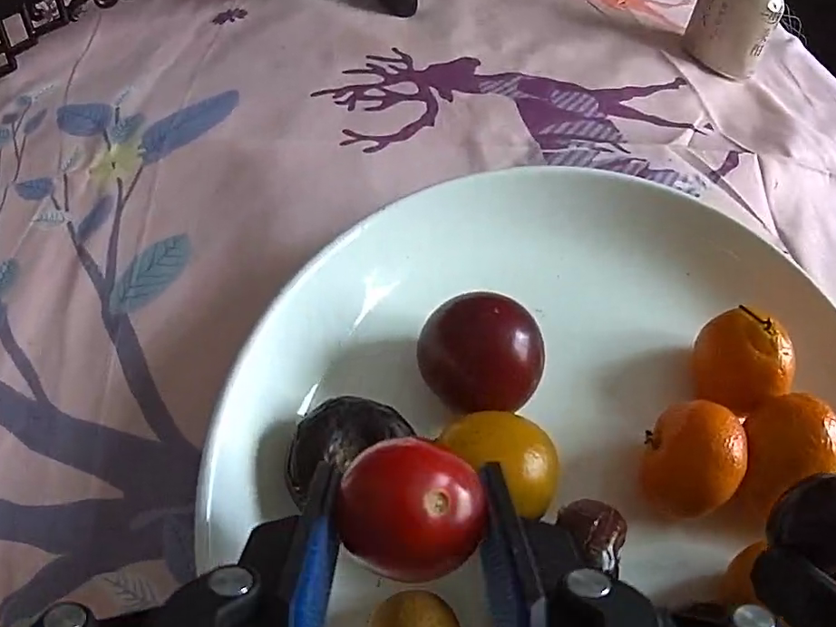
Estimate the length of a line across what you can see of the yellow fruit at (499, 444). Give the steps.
Real size ~ 3.3 cm
Endpoints: (464, 415), (556, 492)
Size in the image = sqrt((556 - 464)**2 + (492 - 415)**2) = 120 px
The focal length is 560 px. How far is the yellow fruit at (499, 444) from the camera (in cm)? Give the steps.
Distance = focal length * real size / size in the image = 560 * 3.3 / 120 = 15.4 cm
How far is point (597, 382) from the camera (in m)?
0.192
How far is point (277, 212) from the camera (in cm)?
22.8
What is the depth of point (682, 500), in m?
0.148
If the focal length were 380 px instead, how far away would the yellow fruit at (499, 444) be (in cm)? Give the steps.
Distance = focal length * real size / size in the image = 380 * 3.3 / 120 = 10.4 cm
